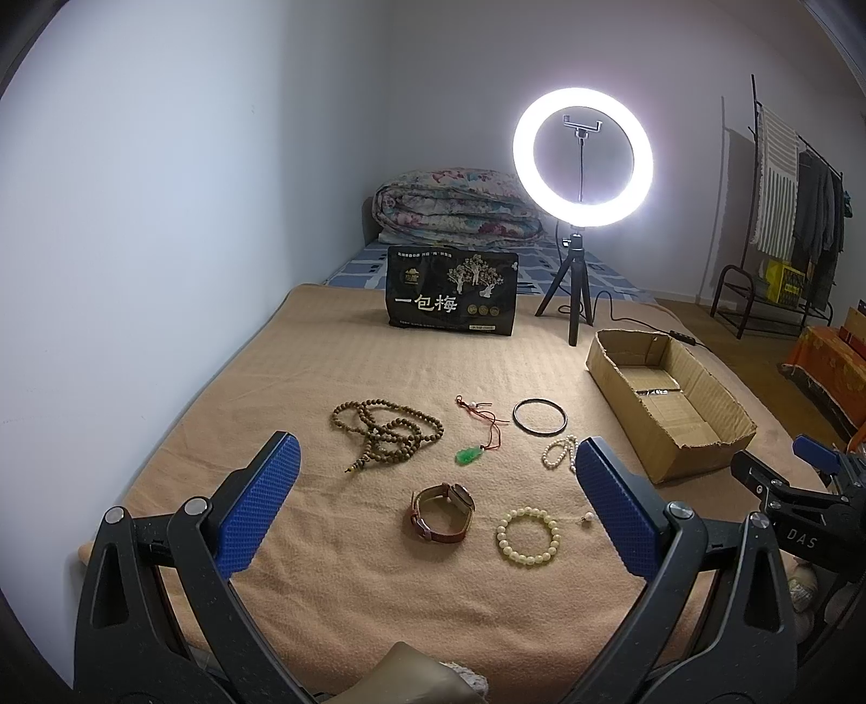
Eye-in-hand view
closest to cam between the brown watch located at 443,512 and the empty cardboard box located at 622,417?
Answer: It's the brown watch.
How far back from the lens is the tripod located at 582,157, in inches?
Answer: 19.1 inches or so.
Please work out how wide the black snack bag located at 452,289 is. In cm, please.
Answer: 14.9 centimeters or so.
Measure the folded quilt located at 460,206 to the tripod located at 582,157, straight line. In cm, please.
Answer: About 81.9 centimeters apart.
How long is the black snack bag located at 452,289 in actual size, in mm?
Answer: Looks like 234 millimeters.
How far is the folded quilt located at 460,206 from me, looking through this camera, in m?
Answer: The depth is 1.259 meters.
